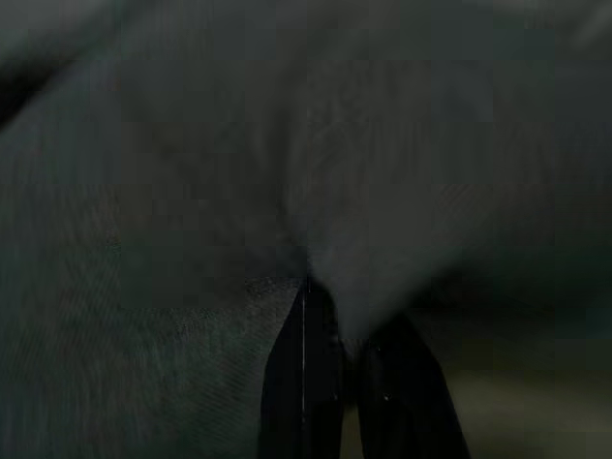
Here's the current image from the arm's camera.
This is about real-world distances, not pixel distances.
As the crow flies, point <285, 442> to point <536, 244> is 5 centimetres.
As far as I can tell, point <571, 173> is 7 centimetres from the camera.
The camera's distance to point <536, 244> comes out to 7 centimetres.
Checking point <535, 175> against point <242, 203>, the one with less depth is point <535, 175>.
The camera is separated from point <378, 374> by 7 centimetres.
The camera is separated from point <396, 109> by 8 centimetres.
